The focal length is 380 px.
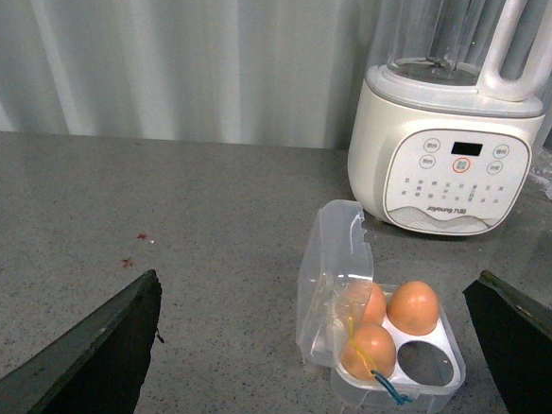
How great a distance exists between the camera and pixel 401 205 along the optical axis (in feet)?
1.459

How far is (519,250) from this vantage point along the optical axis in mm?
475

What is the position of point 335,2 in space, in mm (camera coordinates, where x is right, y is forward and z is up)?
(91, 573, 314)

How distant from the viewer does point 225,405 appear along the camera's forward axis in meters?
0.290

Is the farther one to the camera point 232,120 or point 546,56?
point 232,120

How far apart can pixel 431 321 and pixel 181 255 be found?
269 millimetres

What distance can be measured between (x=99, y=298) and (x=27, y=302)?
2.61 inches

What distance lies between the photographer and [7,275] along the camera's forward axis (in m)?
0.396

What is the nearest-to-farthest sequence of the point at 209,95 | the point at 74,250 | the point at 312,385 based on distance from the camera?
the point at 312,385, the point at 74,250, the point at 209,95

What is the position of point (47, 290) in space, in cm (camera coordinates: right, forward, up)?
(-23.0, 38.0, -8.4)

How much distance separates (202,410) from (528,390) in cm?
26.1

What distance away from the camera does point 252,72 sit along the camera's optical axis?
2.091 feet

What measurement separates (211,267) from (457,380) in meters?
0.258

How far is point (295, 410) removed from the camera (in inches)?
11.37

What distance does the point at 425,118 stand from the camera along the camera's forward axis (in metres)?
0.399

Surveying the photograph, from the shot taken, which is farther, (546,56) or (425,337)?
(546,56)

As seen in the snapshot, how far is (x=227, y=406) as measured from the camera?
0.289 metres

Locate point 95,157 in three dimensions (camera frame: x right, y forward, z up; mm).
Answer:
(-304, 636, 84)

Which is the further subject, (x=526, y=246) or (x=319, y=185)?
(x=319, y=185)

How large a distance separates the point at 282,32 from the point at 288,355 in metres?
0.500

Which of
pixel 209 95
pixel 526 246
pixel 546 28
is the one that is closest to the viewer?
pixel 546 28

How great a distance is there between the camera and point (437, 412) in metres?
0.292

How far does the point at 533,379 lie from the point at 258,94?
0.633 metres
